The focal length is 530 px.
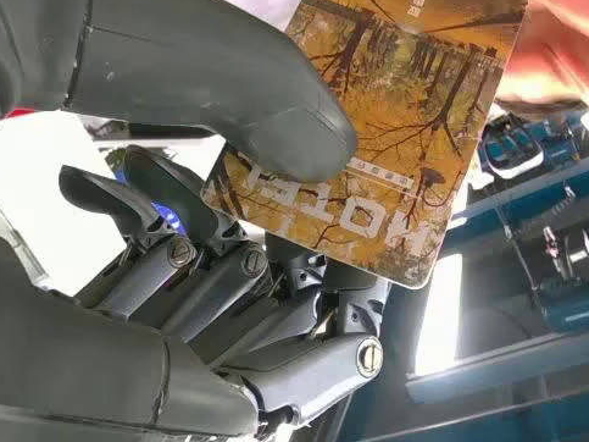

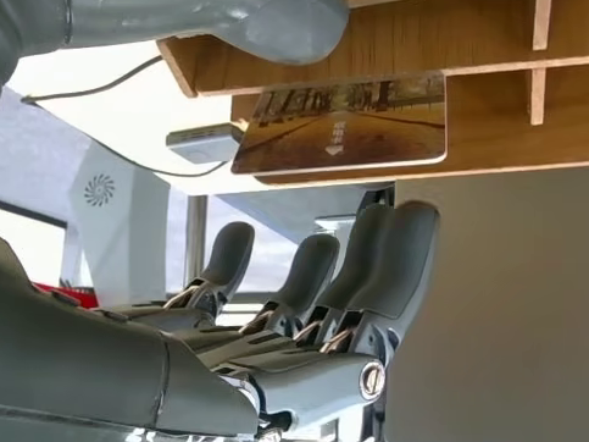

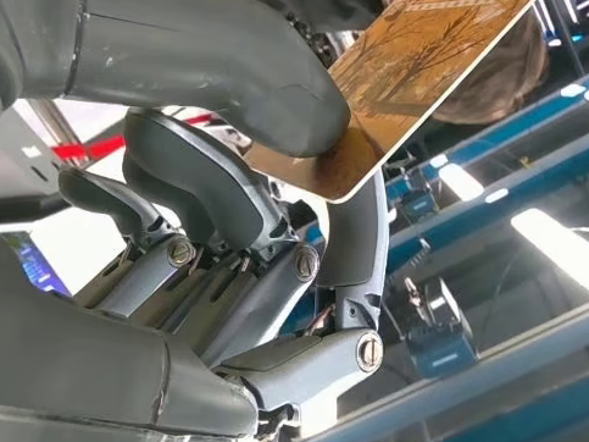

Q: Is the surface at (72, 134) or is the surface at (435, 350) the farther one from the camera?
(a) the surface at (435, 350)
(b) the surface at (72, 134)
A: (a)
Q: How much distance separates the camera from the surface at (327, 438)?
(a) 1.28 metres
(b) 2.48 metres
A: (b)
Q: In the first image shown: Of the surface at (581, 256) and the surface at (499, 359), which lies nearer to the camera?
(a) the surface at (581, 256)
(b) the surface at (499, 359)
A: (a)
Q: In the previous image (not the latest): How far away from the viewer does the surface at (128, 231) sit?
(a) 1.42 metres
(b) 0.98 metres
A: (a)
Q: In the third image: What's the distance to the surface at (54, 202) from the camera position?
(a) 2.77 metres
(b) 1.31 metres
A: (b)
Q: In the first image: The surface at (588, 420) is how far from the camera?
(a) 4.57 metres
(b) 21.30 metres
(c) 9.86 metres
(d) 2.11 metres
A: (d)
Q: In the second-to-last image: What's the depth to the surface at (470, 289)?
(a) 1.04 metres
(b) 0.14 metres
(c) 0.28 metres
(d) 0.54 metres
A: (c)
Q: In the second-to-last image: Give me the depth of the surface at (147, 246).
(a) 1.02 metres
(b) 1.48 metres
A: (b)
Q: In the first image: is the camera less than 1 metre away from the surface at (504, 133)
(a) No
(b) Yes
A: (a)
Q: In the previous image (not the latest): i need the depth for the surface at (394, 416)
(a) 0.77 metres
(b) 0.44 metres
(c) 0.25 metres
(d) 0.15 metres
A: (c)
